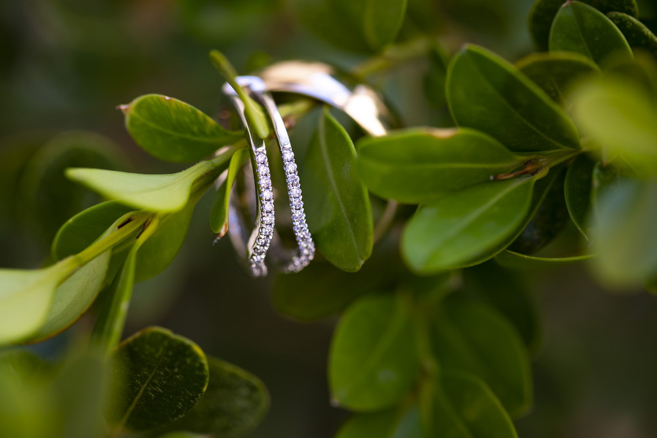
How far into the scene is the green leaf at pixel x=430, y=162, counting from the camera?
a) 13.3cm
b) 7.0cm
b
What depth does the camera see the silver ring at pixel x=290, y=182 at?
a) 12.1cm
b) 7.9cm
b
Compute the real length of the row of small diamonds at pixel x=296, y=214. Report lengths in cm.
1.3cm.
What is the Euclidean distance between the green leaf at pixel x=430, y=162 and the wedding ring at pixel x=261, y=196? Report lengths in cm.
1.7cm.
